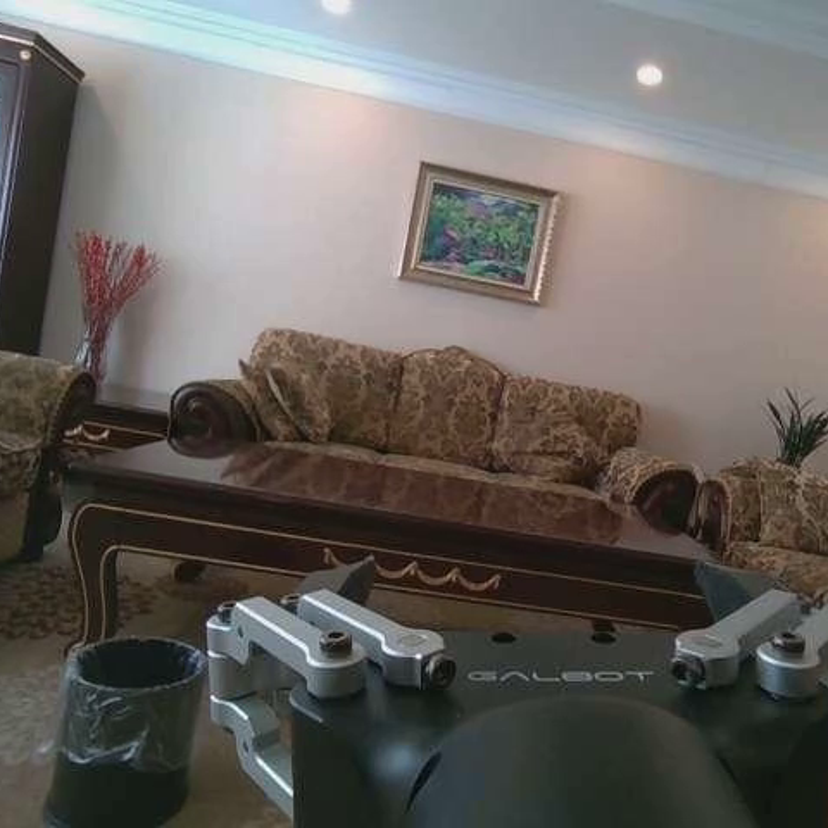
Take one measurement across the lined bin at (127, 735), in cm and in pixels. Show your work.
Actual size: about 21.3 cm
Opposite edges: (60, 725), (191, 745)
Apparent size = sqrt((191 - 60)^2 + (745 - 725)^2) = 133 px
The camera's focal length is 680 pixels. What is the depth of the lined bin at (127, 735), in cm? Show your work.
Distance from the camera = focal length * actual size / apparent size = 680 * 21.3 / 133 = 108.9 cm
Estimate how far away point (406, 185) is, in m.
3.709
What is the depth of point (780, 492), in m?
2.620
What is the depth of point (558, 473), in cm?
333.6
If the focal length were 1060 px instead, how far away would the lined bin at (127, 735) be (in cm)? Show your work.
Distance from the camera = focal length * actual size / apparent size = 1060 * 21.3 / 133 = 169.8 cm
